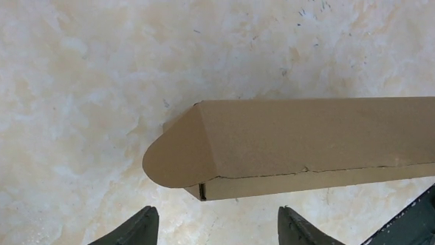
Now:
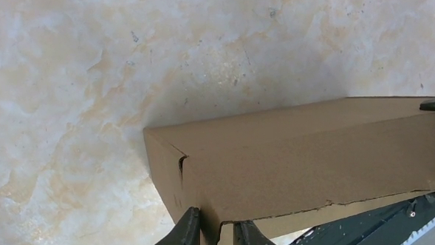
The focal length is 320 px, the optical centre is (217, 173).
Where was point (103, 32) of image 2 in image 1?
[139, 102]
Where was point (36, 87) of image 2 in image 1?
[84, 152]
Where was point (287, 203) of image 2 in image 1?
moved
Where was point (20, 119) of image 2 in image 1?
[71, 180]
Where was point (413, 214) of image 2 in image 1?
out of view
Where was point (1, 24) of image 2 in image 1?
[57, 103]
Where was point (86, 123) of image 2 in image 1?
[126, 180]
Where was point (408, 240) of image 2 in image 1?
out of view
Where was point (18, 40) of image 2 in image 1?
[70, 114]
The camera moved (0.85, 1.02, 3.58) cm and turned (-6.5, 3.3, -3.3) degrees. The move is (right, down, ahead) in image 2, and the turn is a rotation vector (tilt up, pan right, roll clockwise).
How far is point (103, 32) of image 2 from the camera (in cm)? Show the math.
In image 1: (139, 102)
Lens distortion: small
Corrected for the turn = (139, 102) rotated by (6.5, -3.3, 3.3) degrees = (122, 56)
Shift in y = 56 - 32 = 24 px
Pixels from centre = 56 - 173 = -117 px
Depth = (focal length * move down - pixels from centre * move ahead) / shift = (320 * 1.02 - (-117) * 3.58) / 24 = (326.4 - (-418.86)) / 24 = 745.26 / 24 = 31.1 cm
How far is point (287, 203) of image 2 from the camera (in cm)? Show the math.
In image 1: it moved, so can't triangulate
Estimated depth: about 15.0 cm
